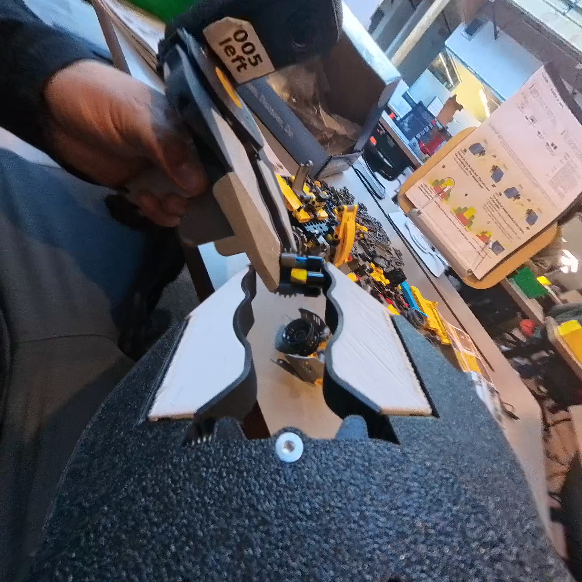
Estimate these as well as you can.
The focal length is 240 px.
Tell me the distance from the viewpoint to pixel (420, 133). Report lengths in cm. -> ~193.1 centimeters
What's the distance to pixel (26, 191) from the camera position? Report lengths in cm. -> ~25.1 centimeters
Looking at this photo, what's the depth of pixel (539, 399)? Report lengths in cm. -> ~233.6 centimeters
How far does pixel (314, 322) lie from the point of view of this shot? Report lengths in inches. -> ~9.5 inches
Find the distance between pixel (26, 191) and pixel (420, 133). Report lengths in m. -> ~2.409 meters
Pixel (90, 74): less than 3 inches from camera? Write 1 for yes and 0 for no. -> 0
